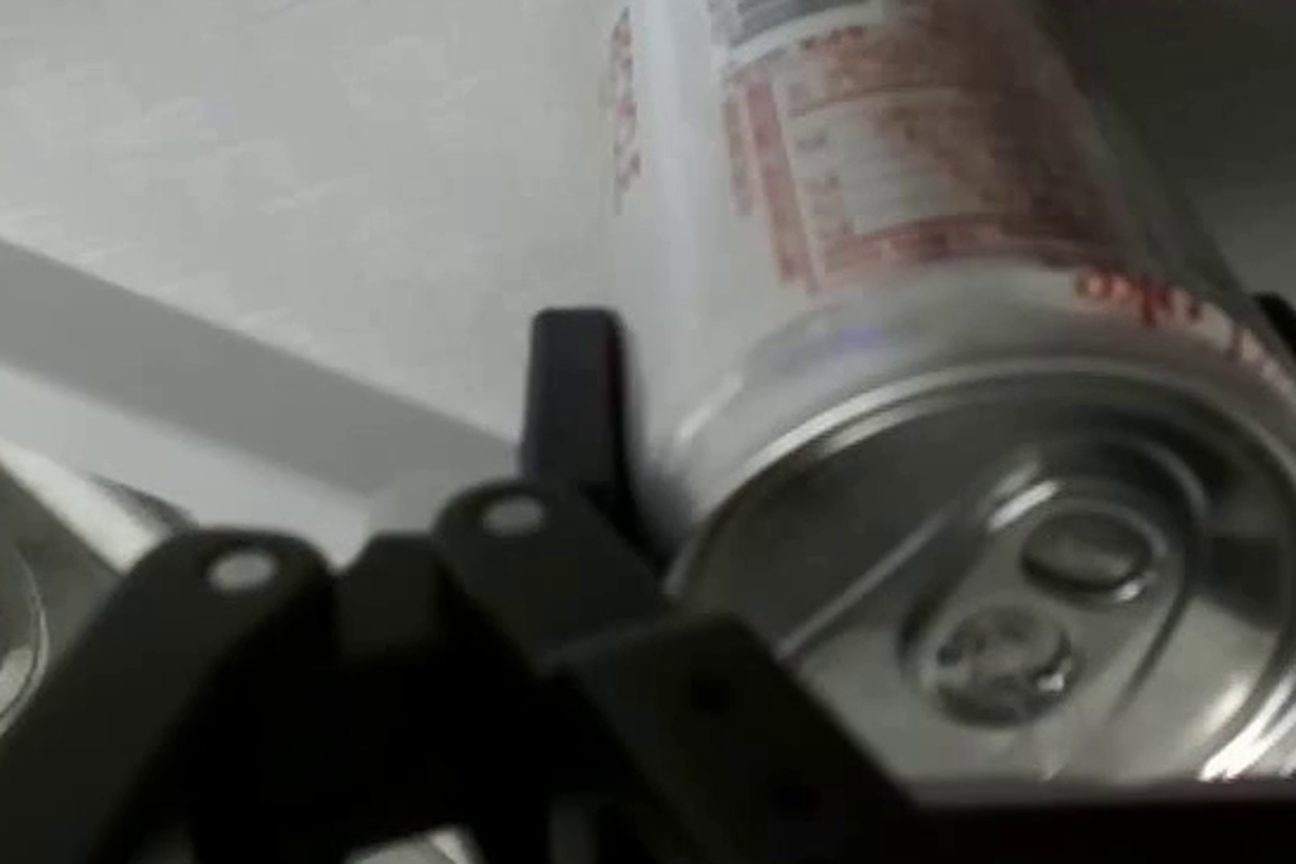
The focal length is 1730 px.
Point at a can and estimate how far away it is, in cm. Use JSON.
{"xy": [984, 479], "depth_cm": 13.3}
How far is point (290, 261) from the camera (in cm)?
23.4
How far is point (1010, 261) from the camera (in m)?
0.132
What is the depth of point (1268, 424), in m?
0.129
